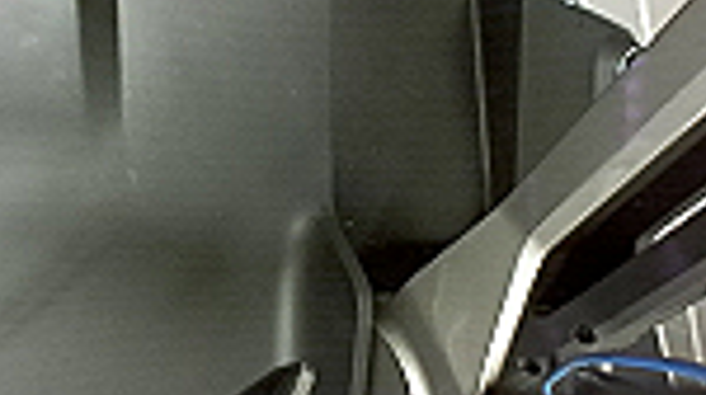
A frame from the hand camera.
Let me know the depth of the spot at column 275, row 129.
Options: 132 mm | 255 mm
255 mm
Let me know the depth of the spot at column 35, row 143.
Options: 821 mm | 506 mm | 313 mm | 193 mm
193 mm
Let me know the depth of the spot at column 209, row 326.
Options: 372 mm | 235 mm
235 mm
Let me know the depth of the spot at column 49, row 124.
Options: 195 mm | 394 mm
195 mm
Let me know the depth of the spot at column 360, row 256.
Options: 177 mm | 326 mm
326 mm
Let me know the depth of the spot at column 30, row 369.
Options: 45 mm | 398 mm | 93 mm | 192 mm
192 mm
